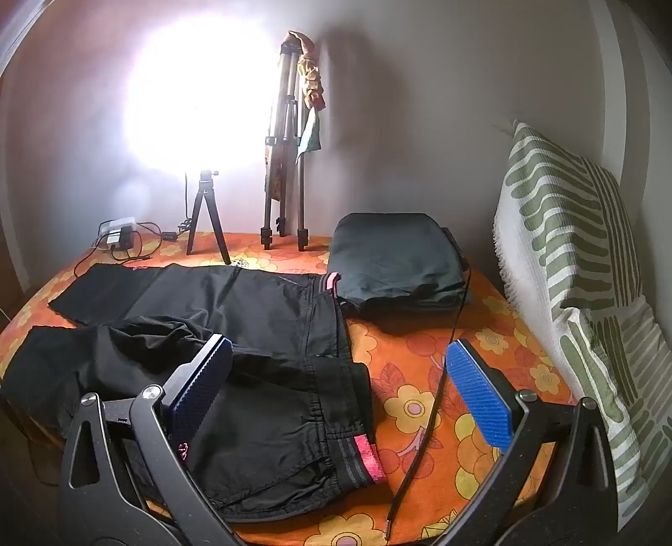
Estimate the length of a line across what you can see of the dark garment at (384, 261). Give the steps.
Actual size ~ 23.2 cm
Endpoints: (328, 264), (459, 258)
Size in pixels = sqrt((459 - 328)**2 + (264 - 258)**2) = 131 px
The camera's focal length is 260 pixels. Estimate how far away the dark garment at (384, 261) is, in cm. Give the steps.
Distance from the camera = focal length * actual size / size in pixels = 260 * 23.2 / 131 = 46.0 cm
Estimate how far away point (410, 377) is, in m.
0.295
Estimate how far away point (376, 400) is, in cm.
26.4
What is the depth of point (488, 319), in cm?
40.8
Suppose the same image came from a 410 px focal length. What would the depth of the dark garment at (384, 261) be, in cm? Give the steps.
Distance from the camera = focal length * actual size / size in pixels = 410 * 23.2 / 131 = 72.6 cm
